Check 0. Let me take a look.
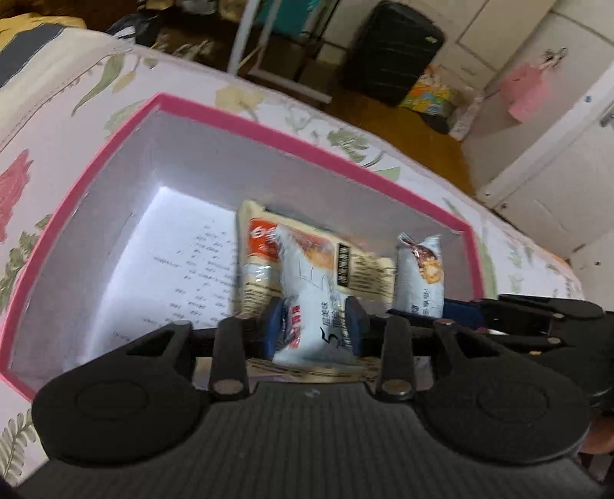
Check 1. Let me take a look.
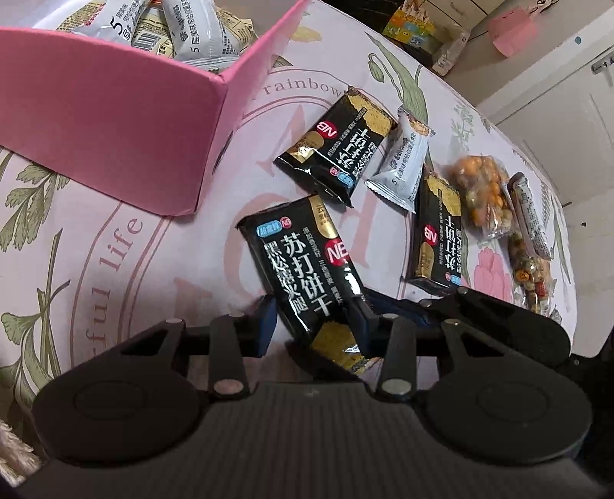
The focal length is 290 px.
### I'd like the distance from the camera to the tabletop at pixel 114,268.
Approx. 128 mm.

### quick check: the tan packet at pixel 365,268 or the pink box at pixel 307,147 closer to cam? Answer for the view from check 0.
The pink box.

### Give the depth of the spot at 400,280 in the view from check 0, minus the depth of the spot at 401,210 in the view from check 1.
-57 mm.

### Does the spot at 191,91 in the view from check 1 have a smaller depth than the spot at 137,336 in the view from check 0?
Yes.

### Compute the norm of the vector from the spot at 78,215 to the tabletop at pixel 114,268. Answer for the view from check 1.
Approx. 41 mm.

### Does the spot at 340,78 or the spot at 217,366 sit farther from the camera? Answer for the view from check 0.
The spot at 340,78.

